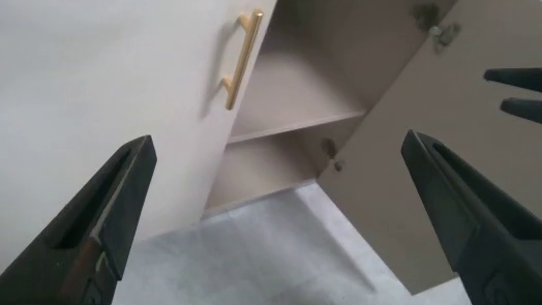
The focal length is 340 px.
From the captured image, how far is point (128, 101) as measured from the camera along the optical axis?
0.384 m

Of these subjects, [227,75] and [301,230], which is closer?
[227,75]

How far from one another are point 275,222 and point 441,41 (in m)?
0.638

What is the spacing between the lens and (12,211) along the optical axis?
1.428 feet

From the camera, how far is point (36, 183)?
1.367ft

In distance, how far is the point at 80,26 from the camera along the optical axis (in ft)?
0.924

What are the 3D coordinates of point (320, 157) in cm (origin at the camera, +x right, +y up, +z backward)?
(14.0, -1.5, -98.1)

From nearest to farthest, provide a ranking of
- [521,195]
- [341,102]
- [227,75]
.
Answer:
[227,75], [521,195], [341,102]

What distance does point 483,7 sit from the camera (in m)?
0.570

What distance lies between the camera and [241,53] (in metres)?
0.386

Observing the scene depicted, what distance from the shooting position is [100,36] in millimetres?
299

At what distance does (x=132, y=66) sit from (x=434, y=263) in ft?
2.573

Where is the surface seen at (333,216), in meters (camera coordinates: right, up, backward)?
(0.201, -0.207, -1.096)

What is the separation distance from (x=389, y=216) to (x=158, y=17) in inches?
28.85

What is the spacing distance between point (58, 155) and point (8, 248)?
0.242 meters

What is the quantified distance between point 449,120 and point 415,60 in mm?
135

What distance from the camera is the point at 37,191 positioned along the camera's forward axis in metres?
0.431

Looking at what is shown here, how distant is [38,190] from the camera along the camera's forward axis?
0.430 metres

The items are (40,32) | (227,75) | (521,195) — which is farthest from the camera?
(521,195)

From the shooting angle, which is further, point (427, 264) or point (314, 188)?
point (314, 188)

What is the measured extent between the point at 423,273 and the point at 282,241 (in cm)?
37.4

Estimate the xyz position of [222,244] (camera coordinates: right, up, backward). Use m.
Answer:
(-0.133, -0.253, -0.920)

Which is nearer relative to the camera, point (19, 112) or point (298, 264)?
point (19, 112)
